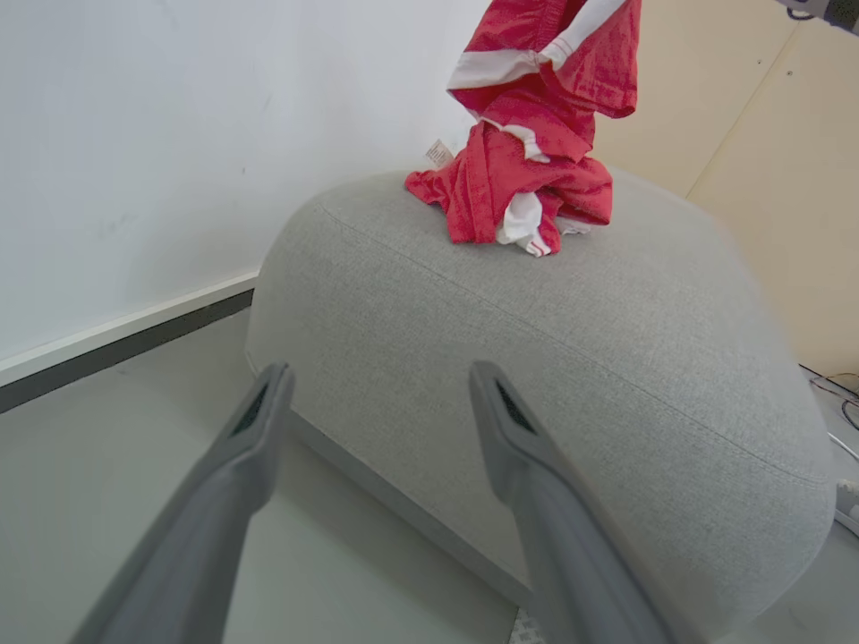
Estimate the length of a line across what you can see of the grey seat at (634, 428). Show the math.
Actual size ≈ 51.2 cm
Opposite edges: (325, 192), (811, 563)
Size in pixels = √((811 − 325)² + (563 − 192)²) = 611 px
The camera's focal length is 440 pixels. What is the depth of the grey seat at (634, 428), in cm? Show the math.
Distance = focal length × actual size / size in pixels = 440 × 51.2 / 611 = 36.9 cm
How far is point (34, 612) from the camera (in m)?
0.365
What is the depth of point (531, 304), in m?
0.362
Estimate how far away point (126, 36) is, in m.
0.408
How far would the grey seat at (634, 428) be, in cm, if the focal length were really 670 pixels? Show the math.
Distance = focal length × actual size / size in pixels = 670 × 51.2 / 611 = 56.1 cm
